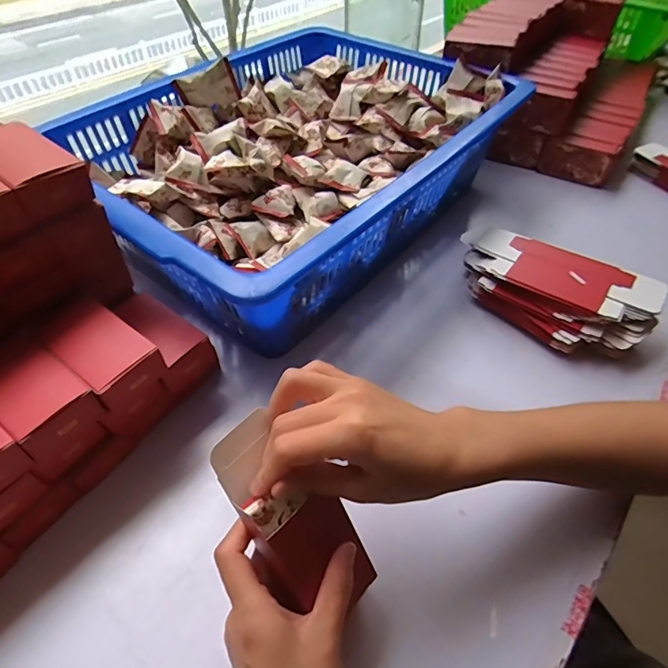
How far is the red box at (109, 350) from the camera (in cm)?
34.4
